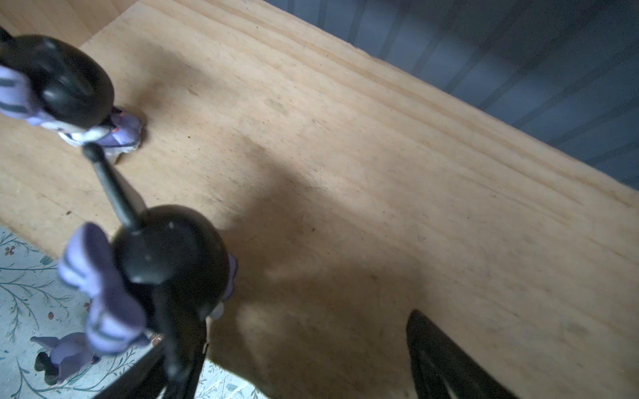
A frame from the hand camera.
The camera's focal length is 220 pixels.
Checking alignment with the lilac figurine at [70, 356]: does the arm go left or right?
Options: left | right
left
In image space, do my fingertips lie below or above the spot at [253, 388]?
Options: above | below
above
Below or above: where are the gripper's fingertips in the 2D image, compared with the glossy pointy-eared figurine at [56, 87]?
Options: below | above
below
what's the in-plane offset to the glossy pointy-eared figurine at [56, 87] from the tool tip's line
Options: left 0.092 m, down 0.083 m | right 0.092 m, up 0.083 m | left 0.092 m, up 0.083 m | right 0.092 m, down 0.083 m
left 0.092 m, up 0.083 m
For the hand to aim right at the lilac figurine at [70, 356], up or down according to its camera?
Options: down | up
down
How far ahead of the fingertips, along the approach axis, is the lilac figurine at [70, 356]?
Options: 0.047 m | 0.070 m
0.070 m
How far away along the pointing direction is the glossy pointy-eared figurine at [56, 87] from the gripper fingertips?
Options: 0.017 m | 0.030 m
0.030 m
